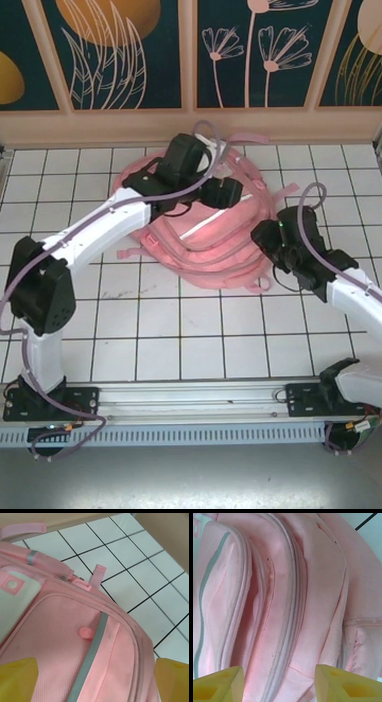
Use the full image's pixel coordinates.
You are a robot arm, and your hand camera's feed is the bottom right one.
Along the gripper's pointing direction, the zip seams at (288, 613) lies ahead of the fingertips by 0.054 m.
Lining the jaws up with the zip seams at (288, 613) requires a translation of 0.008 m to the right and 0.009 m up.
